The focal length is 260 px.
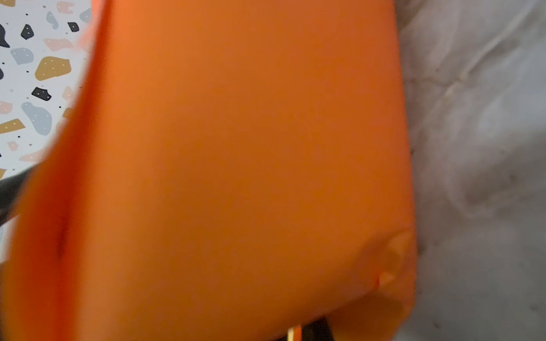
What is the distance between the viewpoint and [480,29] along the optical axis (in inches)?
2.42

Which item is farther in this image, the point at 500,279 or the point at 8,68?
the point at 8,68

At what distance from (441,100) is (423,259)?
43mm

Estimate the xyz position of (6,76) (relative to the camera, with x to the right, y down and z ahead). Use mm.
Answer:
(-507, -170, 537)

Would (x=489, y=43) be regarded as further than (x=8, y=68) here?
No

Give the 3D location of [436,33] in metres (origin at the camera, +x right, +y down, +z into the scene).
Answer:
(0.048, -0.038, 0.071)

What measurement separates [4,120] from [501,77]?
74.8 centimetres

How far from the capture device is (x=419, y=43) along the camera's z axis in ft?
0.246

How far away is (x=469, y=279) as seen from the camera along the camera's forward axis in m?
0.063

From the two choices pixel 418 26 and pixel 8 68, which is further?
pixel 8 68

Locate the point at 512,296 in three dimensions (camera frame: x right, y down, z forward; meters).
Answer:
(0.054, 0.026, 0.056)

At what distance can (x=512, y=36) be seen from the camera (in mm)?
56

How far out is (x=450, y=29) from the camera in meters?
0.067

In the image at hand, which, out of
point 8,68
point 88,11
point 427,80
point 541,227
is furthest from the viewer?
point 88,11

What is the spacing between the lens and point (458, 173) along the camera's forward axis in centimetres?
6.6

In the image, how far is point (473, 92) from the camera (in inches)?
2.46

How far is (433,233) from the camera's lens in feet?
0.233

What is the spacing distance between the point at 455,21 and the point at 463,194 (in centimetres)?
4.4

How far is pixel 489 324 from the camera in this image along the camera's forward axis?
0.060 meters

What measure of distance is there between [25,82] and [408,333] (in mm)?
737

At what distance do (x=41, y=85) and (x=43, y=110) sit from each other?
46 mm

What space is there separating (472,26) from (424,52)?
0.50 inches

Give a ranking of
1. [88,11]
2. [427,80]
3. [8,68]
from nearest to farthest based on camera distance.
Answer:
[427,80] → [8,68] → [88,11]
